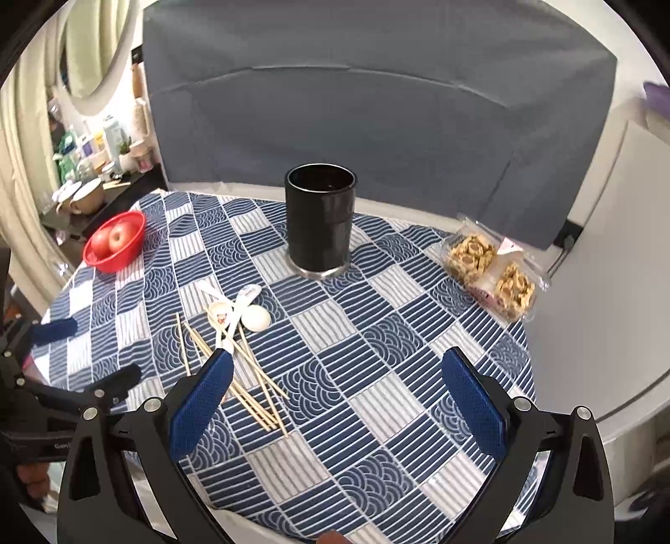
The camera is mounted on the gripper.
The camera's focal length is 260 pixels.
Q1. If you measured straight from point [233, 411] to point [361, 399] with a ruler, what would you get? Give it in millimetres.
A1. 165 millimetres

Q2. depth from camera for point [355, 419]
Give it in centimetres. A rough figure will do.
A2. 28 centimetres

